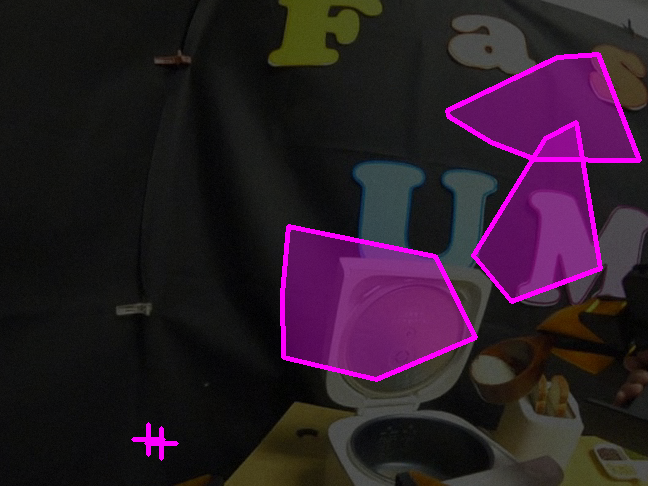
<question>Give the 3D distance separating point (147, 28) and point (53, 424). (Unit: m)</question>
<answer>1.084</answer>
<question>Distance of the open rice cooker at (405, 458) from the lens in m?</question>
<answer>0.526</answer>
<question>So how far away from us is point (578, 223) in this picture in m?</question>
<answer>0.810</answer>
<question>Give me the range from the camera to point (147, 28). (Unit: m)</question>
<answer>0.799</answer>
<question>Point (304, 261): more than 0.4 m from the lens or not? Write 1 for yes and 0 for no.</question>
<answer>1</answer>
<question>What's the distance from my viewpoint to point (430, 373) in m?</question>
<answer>0.575</answer>
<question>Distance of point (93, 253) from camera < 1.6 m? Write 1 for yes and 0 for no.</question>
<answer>1</answer>
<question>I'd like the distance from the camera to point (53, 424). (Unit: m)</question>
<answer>0.591</answer>
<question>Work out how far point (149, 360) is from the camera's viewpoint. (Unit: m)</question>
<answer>0.902</answer>
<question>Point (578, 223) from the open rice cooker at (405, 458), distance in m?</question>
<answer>0.724</answer>
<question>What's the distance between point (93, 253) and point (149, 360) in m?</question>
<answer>0.364</answer>
